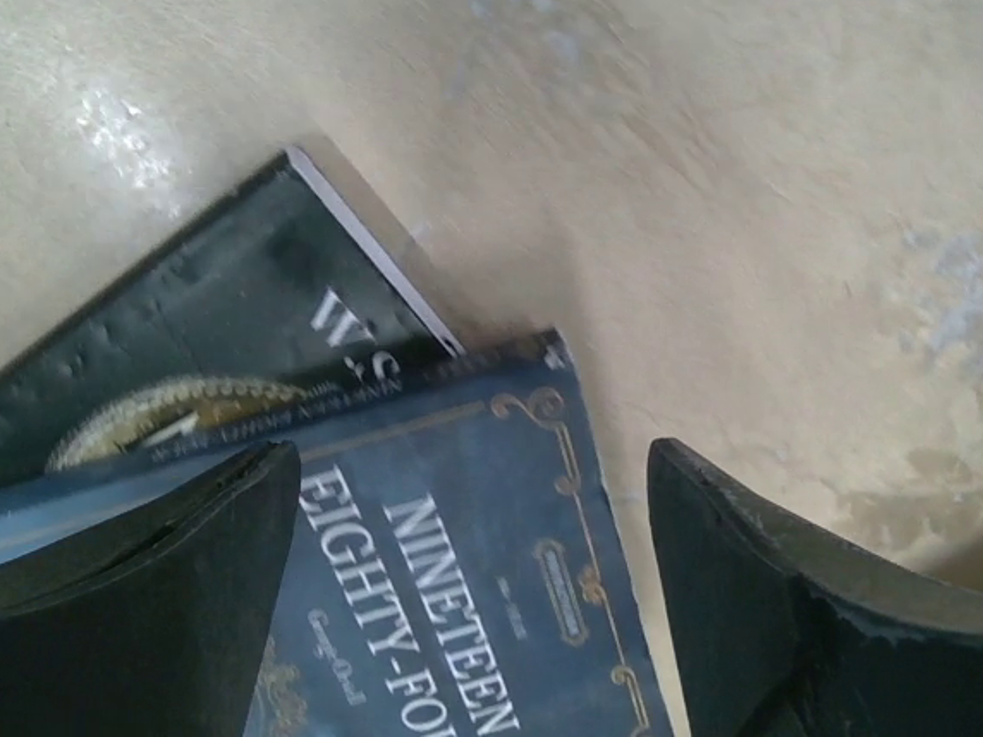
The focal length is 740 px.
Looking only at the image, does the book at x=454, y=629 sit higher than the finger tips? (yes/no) no
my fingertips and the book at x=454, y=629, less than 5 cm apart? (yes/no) no
